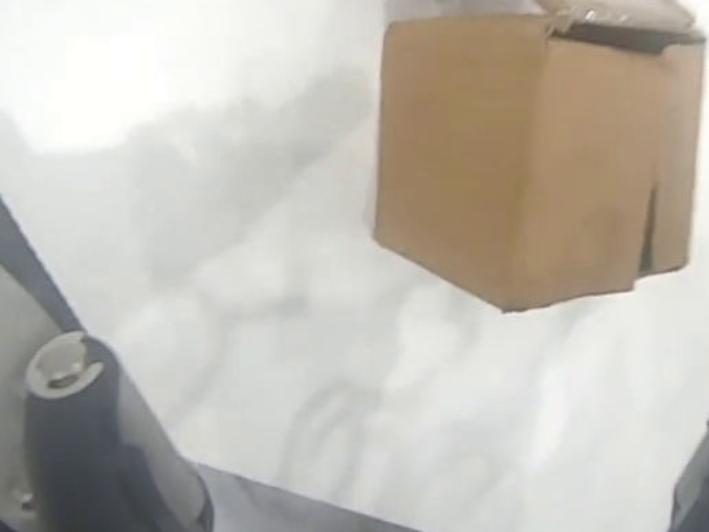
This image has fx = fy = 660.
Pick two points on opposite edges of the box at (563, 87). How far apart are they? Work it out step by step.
True span ≈ 10.9 cm
Edge pixels: (382, 76), (700, 97)
Apparent span = √((700 - 382)² + (97 - 76)²) = 319 px
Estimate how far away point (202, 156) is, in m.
0.21
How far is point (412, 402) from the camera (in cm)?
27.8
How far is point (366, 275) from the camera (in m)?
0.25
